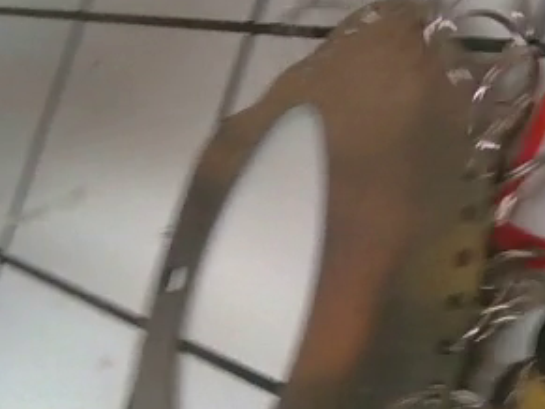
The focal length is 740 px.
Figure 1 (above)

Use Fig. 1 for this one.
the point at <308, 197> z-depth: 20.8 cm
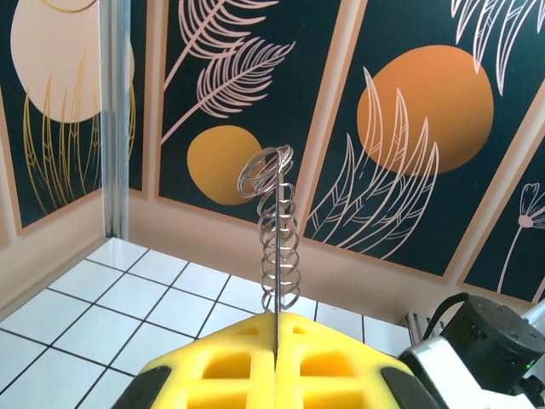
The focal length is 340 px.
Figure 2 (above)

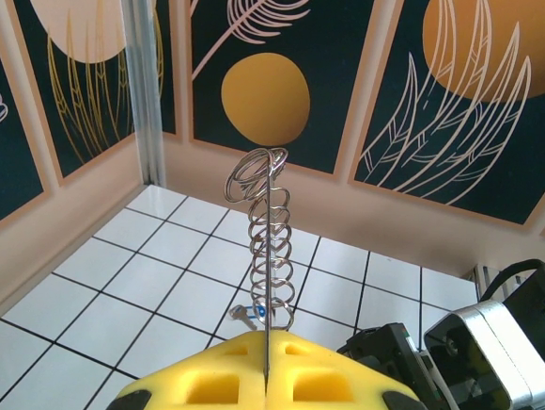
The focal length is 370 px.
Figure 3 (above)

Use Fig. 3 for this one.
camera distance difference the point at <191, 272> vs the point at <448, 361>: 45.9 cm
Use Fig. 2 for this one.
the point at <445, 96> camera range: 58.1 cm
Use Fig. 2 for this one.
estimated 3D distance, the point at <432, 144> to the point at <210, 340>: 64.1 cm
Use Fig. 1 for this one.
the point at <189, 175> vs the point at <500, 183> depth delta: 7.7 cm
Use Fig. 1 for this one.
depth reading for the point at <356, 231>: 19.0 cm
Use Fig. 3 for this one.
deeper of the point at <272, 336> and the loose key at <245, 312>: The loose key at <245, 312>
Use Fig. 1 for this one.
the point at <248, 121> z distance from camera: 23.2 cm
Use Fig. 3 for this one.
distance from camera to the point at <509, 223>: 67.9 cm
